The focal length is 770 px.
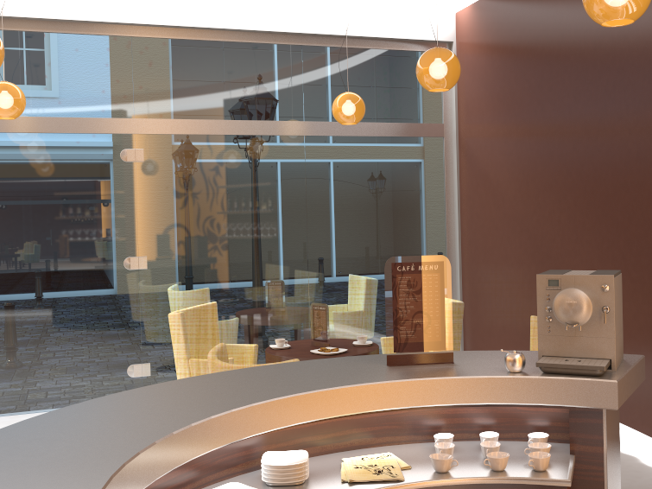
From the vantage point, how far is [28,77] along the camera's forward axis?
686 cm

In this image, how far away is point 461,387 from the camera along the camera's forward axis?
267 centimetres

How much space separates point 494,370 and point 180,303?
4961 mm

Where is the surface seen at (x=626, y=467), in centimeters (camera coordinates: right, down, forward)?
(195, 145, 494)

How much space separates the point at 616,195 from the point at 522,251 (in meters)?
1.49

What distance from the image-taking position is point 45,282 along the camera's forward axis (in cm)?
694

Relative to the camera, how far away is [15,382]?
22.6ft

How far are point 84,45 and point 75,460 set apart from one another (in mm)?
5843

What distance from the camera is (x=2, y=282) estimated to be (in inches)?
269

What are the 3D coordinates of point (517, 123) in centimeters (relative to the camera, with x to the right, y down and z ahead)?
(175, -110, 694)

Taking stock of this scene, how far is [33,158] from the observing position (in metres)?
6.89

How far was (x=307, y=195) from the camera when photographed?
7662mm

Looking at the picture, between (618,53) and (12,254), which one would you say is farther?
(12,254)

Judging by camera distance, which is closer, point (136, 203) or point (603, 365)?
point (603, 365)

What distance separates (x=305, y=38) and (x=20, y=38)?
263cm

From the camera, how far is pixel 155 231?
23.7ft

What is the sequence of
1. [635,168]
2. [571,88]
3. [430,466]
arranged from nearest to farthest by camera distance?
[430,466]
[635,168]
[571,88]

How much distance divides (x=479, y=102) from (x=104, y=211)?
3.77 m

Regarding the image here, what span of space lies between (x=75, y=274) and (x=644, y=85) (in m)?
5.01

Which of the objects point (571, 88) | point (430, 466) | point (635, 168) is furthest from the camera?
point (571, 88)

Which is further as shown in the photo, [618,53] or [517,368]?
[618,53]

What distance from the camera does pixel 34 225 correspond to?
22.6ft

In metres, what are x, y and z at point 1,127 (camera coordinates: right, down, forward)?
(-2.85, -1.03, 6.79)
